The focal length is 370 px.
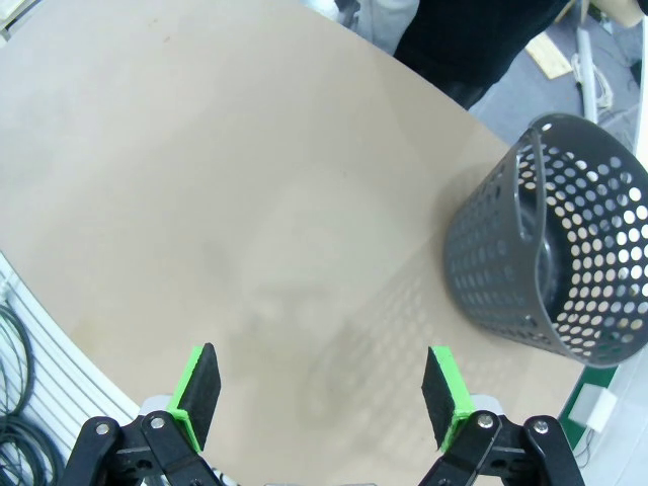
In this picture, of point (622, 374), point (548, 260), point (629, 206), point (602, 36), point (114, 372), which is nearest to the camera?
point (629, 206)

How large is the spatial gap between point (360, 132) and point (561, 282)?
34.3 cm

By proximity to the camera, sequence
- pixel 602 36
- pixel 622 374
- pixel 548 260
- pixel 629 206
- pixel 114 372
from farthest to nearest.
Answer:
pixel 602 36, pixel 622 374, pixel 548 260, pixel 114 372, pixel 629 206

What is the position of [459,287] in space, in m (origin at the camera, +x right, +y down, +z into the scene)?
(0.153, 0.039, 0.396)

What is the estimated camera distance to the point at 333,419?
1.305 feet

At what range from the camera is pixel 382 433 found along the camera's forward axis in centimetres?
40.1

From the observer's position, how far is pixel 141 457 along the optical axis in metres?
0.081

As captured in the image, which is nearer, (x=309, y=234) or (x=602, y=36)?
(x=309, y=234)

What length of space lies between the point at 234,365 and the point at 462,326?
279 mm

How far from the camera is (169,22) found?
46.2 centimetres

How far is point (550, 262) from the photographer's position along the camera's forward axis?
0.442 meters

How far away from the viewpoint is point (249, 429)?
385 millimetres

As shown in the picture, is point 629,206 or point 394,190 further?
point 394,190

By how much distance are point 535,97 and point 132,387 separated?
197.8 cm

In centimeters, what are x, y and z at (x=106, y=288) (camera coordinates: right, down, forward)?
(-26.5, 4.3, 39.1)

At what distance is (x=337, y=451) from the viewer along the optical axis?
1.287ft

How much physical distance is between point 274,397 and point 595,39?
109.50 inches

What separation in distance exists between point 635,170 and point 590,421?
4.366 feet

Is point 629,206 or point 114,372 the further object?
point 114,372

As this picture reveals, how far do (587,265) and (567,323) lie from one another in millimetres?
78

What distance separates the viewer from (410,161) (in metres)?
0.460

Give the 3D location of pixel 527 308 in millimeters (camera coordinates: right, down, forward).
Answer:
(164, 45, 264)

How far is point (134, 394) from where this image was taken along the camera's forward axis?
37.6cm
